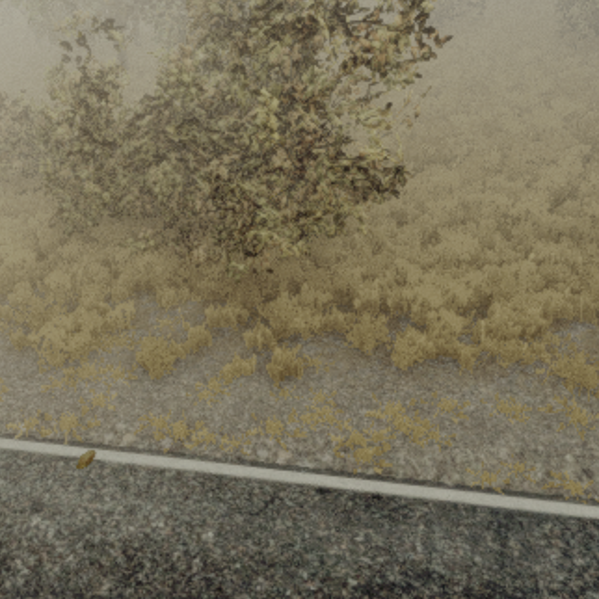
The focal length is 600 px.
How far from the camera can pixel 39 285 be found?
10.1 meters

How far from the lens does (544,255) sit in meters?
11.0

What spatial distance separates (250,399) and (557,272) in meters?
5.74

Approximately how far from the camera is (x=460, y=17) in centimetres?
2519

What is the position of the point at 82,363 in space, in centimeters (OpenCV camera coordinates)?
(-328, 97, 853)

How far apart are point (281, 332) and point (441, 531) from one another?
11.7 feet

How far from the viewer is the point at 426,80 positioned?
18173 mm

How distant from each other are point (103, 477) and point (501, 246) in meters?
7.99

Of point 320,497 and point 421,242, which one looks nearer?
point 320,497

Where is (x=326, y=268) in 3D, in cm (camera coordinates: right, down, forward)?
(41, -56, 1110)

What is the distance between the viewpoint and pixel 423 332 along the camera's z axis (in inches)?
371

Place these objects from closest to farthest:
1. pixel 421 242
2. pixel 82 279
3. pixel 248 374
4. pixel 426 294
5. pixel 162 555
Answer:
pixel 162 555 → pixel 248 374 → pixel 426 294 → pixel 82 279 → pixel 421 242

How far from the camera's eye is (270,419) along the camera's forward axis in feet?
25.7

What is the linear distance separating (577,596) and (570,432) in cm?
234

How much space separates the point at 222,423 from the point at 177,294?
10.6 ft

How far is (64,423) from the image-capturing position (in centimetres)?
741

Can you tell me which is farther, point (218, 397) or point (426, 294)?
point (426, 294)

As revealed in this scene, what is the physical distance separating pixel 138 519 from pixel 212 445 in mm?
1425

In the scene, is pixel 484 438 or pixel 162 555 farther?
pixel 484 438

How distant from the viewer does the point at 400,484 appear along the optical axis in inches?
274

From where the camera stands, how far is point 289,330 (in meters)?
9.00

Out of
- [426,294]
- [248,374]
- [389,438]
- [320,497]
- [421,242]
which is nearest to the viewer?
[320,497]

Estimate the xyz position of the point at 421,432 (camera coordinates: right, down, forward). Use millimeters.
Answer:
(1422, 1640, 7728)
